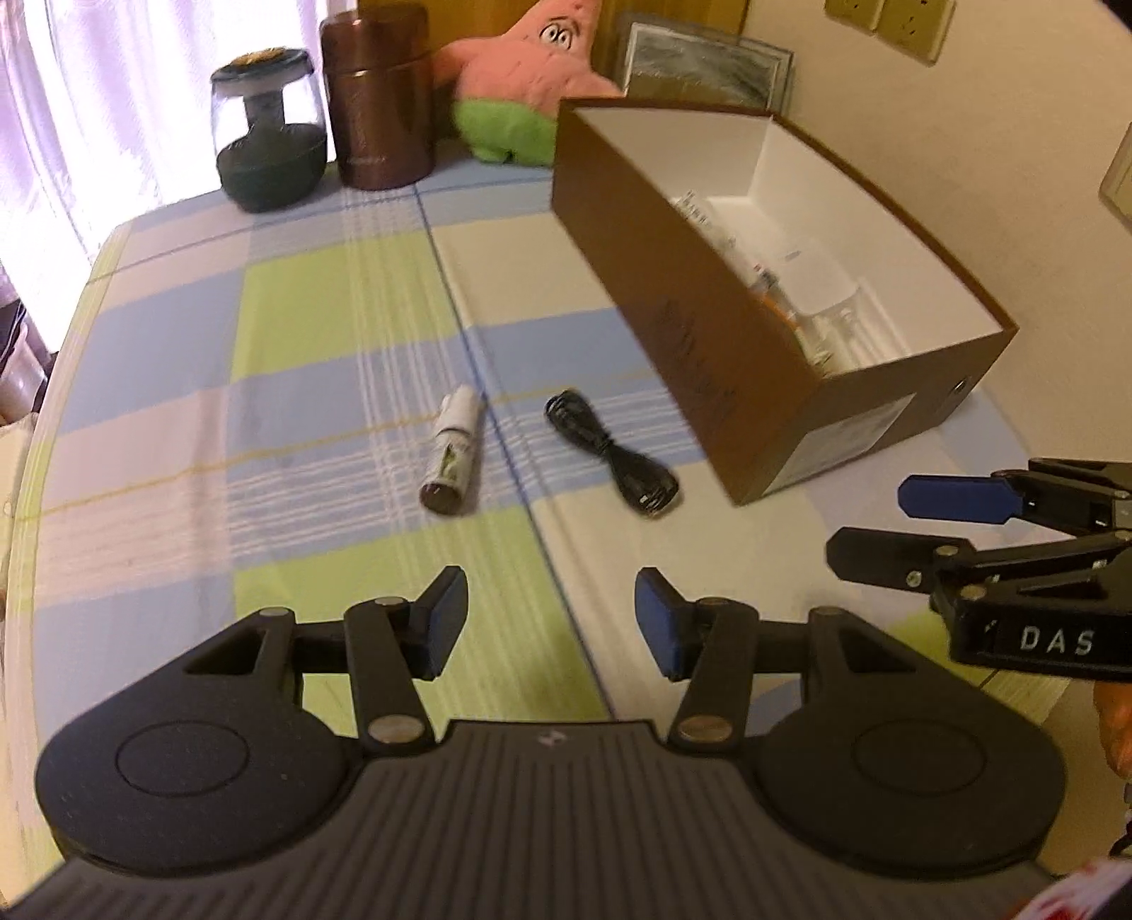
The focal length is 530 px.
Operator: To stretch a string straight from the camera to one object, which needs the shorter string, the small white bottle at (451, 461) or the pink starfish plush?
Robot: the small white bottle
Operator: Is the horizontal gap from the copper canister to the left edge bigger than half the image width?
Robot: no
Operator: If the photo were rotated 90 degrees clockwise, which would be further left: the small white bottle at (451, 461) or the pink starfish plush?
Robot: the small white bottle
